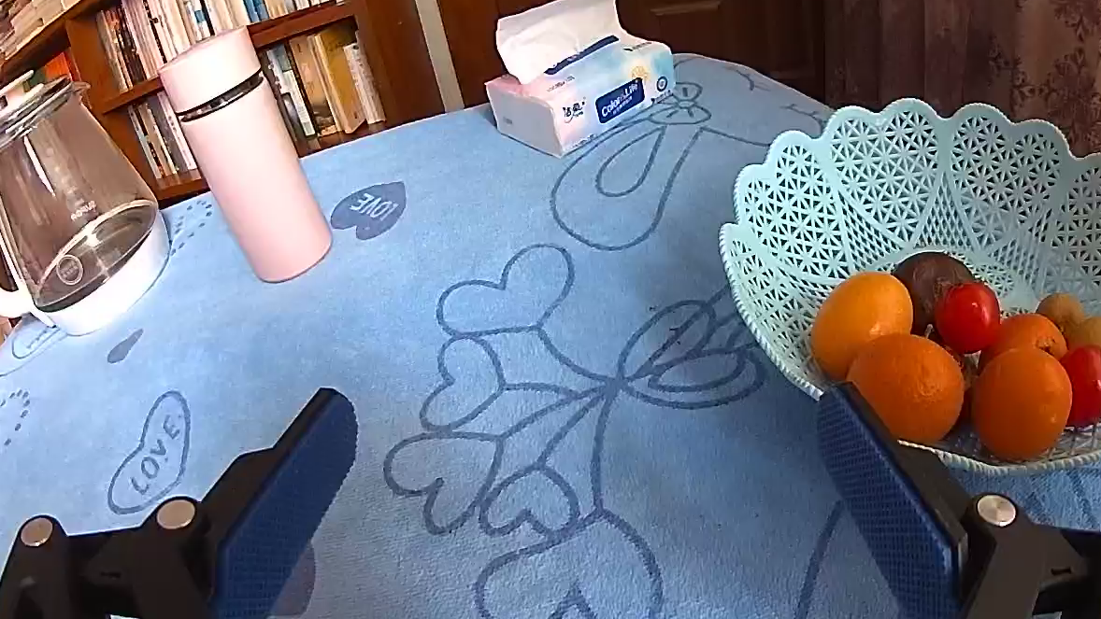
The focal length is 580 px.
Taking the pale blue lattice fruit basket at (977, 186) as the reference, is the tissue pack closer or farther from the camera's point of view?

farther

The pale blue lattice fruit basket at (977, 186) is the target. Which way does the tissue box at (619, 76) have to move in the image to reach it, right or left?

right

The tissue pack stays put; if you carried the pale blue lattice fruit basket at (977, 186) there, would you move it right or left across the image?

left

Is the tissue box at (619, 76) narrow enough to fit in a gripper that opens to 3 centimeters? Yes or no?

no

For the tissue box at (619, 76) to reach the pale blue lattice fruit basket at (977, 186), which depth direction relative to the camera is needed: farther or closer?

closer

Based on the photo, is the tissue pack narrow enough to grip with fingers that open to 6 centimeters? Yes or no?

no

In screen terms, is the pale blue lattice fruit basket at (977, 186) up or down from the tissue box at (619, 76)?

down

